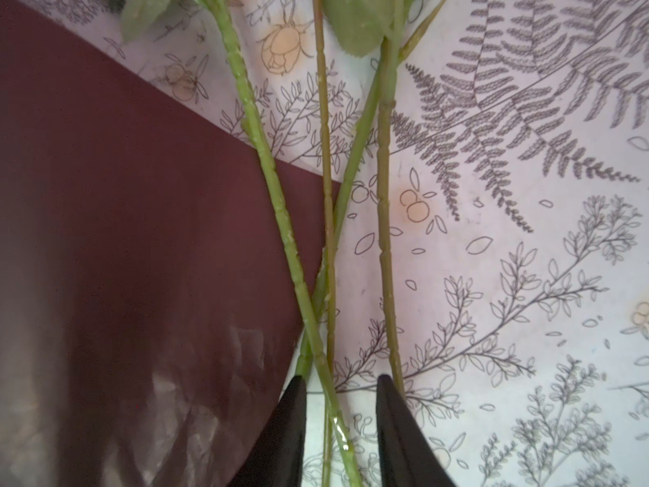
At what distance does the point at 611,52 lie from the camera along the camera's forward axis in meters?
0.10

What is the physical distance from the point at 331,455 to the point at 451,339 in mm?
67

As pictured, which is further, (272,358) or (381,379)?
(272,358)

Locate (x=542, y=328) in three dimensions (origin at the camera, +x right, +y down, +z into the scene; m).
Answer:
(0.086, 0.031, 0.103)

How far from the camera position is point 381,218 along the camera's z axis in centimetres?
11.0

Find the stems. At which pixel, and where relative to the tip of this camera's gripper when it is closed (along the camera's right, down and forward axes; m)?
[277, 198], offset (-0.023, -0.065, 0.014)

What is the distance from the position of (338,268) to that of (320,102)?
0.212ft

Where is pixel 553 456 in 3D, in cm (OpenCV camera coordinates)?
(9.0, 7.8, 10.4)

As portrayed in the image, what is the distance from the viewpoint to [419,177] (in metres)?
0.11

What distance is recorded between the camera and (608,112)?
0.320ft

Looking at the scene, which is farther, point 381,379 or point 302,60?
point 302,60

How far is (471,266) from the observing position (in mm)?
106

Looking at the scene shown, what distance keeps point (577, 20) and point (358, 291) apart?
5.15 inches

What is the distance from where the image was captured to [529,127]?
101 millimetres

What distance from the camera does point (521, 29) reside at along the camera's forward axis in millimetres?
101

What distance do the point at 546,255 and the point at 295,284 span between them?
0.10 metres

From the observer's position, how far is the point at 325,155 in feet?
0.37
